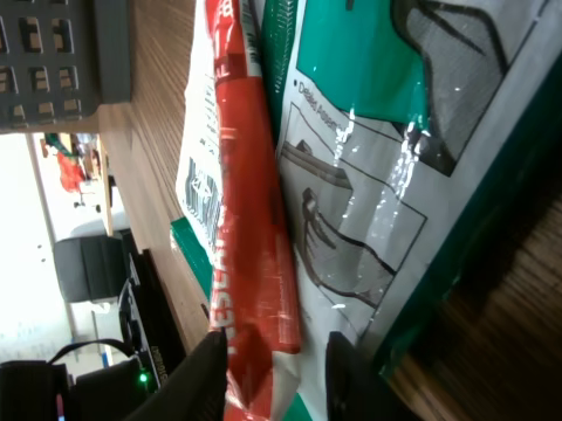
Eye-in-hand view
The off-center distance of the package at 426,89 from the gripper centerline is 25 mm right.
